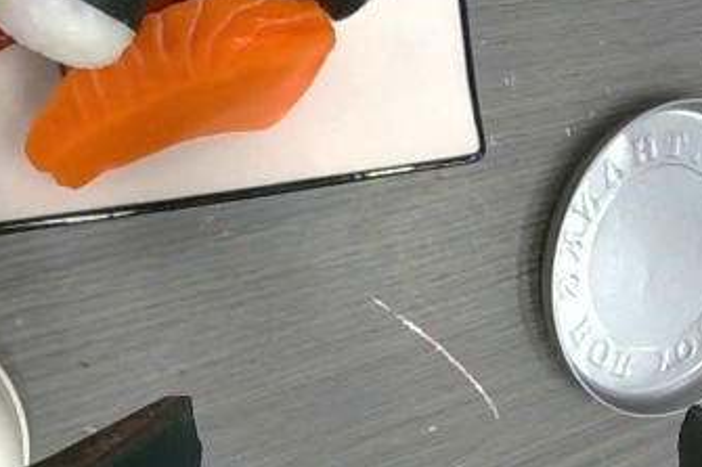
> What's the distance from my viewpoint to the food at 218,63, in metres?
Roughly 0.203 m from the viewpoint.
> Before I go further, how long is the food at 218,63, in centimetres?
7.9 cm or so.
